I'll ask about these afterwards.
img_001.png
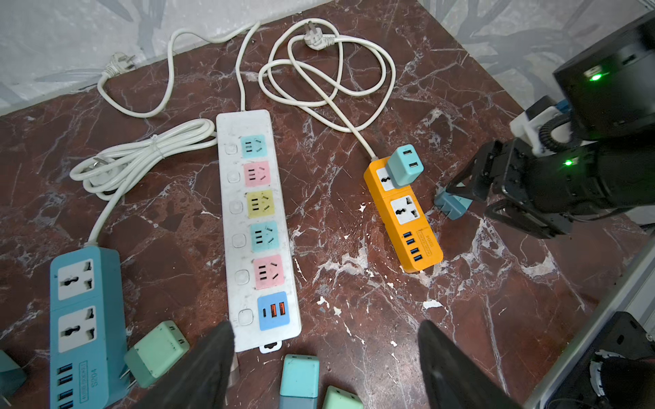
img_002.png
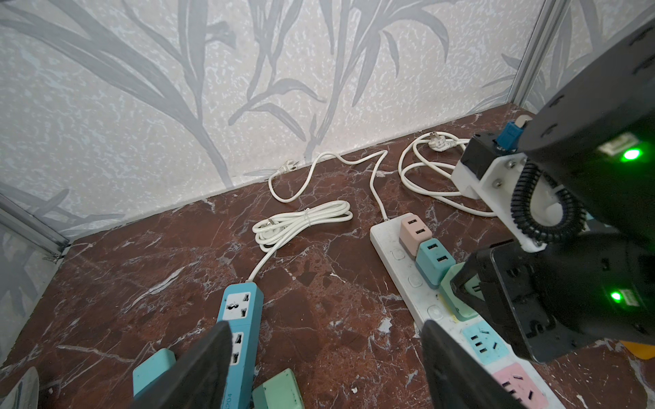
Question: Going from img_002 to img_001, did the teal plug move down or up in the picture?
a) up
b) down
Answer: a) up

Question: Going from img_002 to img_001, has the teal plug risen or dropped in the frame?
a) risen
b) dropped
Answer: a) risen

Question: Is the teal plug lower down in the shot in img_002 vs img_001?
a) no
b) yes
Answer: b) yes

